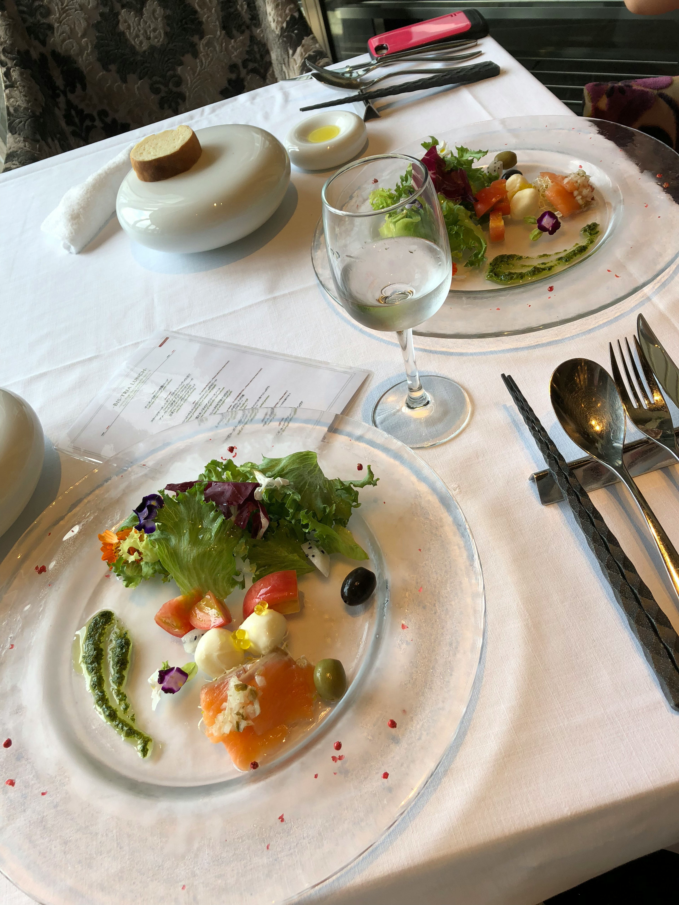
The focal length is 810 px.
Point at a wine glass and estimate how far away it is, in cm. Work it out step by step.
Pixel: (395, 281)
Edges: (370, 159), (430, 444)
Apparent size = √((430 − 370)² + (444 − 159)²) = 291 px
Physical size ≈ 16.7 cm
Distance = focal length × physical size ÷ apparent size = 810 × 16.7 ÷ 291 = 46.5 cm
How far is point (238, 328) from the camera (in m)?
0.62
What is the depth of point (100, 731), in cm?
41.9
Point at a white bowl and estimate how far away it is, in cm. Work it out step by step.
Pixel: (208, 193)
Edges: (127, 233), (286, 155)
Apparent size = √((286 − 127)² + (233 − 155)²) = 177 px
Physical size ≈ 14.6 cm
Distance = focal length × physical size ÷ apparent size = 810 × 14.6 ÷ 177 = 66.8 cm
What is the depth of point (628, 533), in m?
0.43
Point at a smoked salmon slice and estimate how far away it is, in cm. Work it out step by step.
Pixel: (257, 706)
Edges: (210, 740), (310, 664)
Apparent size = √((310 − 210)² + (740 − 664)²) = 126 px
Physical size ≈ 6.2 cm
Distance = focal length × physical size ÷ apparent size = 810 × 6.2 ÷ 126 = 39.9 cm
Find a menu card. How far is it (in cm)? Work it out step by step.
Pixel: (201, 390)
Edges: (68, 431), (369, 371)
Apparent size = √((369 − 68)² + (431 − 371)²) = 307 px
Physical size ≈ 21.9 cm
Distance = focal length × physical size ÷ apparent size = 810 × 21.9 ÷ 307 = 57.8 cm
